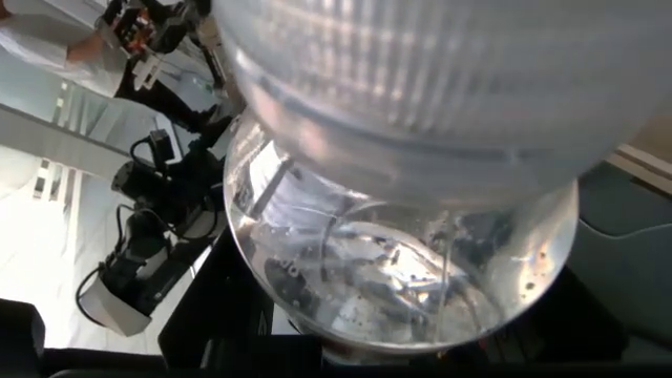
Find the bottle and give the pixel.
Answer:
(421, 158)

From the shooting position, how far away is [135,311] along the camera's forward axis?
54.3 centimetres

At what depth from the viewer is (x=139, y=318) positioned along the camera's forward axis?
1.796ft
